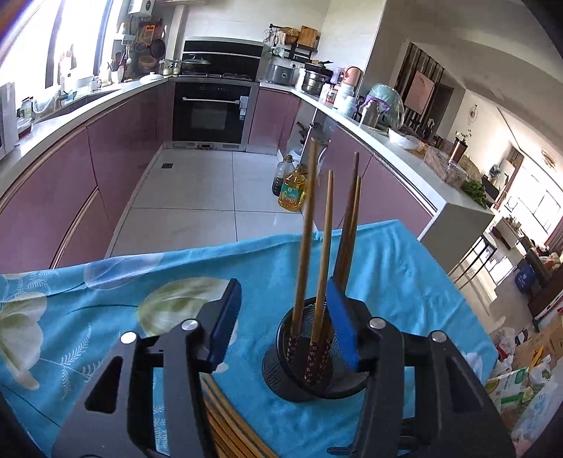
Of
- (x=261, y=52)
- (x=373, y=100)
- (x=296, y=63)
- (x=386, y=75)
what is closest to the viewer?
(x=373, y=100)

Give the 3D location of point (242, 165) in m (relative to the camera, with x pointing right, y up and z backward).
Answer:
(-0.404, 0.614, -2.040)

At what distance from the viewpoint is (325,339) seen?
170 mm

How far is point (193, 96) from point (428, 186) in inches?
82.26

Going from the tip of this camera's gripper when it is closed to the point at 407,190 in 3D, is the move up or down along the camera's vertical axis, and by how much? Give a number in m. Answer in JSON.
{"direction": "up", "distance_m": 0.166}

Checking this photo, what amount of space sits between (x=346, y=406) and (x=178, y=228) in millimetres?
1330

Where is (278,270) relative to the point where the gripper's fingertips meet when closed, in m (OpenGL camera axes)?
(-0.006, -0.027, -0.178)

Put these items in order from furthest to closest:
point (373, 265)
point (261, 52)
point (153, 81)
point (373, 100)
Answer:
point (261, 52) → point (153, 81) → point (373, 100) → point (373, 265)

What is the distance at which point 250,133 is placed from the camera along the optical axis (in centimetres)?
213.9

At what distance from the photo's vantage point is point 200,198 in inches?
60.30

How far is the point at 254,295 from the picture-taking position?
27.4 cm

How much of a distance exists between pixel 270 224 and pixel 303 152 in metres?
0.671

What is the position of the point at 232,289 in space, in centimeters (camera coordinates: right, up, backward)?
(-2.6, -3.1, -10.6)

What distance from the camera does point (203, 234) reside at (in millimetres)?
1293

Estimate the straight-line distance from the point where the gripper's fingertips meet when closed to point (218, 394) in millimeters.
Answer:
160

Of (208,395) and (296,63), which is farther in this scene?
(296,63)

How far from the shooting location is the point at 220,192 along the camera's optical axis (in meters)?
1.642

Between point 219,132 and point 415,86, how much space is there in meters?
3.166

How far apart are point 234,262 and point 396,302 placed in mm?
271

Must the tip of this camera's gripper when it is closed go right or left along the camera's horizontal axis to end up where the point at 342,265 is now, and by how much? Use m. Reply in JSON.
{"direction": "right", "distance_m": 0.048}

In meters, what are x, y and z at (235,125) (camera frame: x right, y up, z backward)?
(-0.497, 1.054, -2.037)

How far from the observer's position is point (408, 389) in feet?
0.650

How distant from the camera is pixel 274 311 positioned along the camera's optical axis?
263 millimetres

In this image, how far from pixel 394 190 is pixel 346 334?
79.3cm

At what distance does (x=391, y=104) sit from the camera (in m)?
1.216

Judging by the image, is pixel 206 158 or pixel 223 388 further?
pixel 206 158

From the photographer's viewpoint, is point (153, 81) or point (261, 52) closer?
point (153, 81)
